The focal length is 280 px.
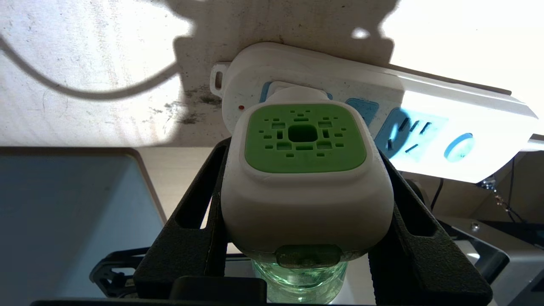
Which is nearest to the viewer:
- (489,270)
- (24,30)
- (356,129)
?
(356,129)

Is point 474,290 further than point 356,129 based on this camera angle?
No

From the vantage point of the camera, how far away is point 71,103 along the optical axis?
160mm

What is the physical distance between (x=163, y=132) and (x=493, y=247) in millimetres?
395

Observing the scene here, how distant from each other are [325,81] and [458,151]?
0.302 feet

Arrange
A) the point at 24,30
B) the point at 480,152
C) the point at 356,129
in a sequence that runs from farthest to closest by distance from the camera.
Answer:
the point at 480,152 > the point at 24,30 > the point at 356,129

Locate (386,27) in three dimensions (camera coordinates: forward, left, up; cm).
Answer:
(13.7, -5.6, 6.4)

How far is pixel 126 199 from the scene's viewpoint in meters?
1.173

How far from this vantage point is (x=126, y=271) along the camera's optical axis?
0.362 metres

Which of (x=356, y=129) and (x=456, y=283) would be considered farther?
(x=356, y=129)

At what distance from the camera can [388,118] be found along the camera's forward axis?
143 millimetres

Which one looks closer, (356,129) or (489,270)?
(356,129)

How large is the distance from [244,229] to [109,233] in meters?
1.190

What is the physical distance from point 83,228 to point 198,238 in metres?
1.126

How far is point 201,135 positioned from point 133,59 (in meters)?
0.059

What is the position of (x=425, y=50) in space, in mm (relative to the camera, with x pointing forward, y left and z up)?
(145, -80, 56)

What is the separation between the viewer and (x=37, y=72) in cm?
14.6

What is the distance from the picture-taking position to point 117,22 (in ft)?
0.431

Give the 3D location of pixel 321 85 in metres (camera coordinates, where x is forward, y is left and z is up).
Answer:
(0.132, -0.023, 0.034)

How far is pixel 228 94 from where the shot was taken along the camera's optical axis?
0.137m

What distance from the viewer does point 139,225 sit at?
1282 millimetres

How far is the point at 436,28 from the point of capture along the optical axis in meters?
0.137

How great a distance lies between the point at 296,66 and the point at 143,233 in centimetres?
140.4
